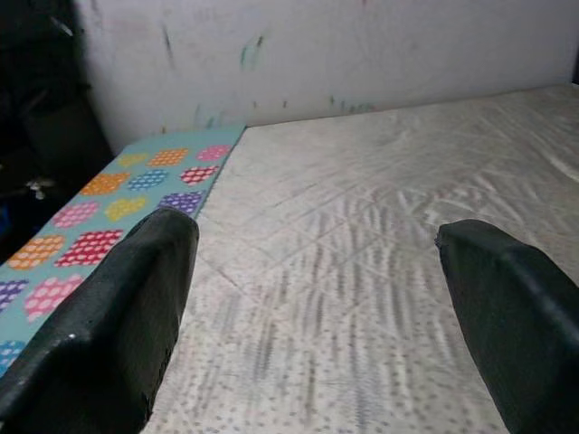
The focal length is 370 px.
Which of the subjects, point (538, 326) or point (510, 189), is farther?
point (510, 189)

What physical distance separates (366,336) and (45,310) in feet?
2.153

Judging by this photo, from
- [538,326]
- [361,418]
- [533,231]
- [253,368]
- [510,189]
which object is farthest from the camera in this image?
[510,189]

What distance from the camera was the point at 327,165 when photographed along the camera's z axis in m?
1.072

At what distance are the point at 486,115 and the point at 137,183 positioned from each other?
1.143 meters

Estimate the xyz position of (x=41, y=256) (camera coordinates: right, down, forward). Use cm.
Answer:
(-63.7, 11.0, 92.7)

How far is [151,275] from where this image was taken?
7.0 cm

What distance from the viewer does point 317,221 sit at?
2.770 ft

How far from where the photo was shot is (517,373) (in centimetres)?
7.1

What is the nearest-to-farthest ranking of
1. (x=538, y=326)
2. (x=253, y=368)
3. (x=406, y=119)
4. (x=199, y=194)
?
(x=538, y=326)
(x=253, y=368)
(x=199, y=194)
(x=406, y=119)

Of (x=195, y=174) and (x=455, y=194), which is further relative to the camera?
(x=195, y=174)

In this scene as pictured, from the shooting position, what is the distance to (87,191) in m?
1.193

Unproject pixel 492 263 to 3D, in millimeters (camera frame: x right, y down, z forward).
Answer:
(42, 11, 77)

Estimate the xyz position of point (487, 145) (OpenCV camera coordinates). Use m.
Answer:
(0.543, -0.188, 1.015)

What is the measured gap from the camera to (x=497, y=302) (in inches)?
3.00

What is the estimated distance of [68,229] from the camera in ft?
3.334

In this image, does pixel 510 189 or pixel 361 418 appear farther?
pixel 510 189

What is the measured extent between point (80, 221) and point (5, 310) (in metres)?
0.323

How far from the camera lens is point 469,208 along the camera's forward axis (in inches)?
31.58

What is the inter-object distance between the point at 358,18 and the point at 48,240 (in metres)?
1.179

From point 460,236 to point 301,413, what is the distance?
478 millimetres

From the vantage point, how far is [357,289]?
653mm

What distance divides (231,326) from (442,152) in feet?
2.454
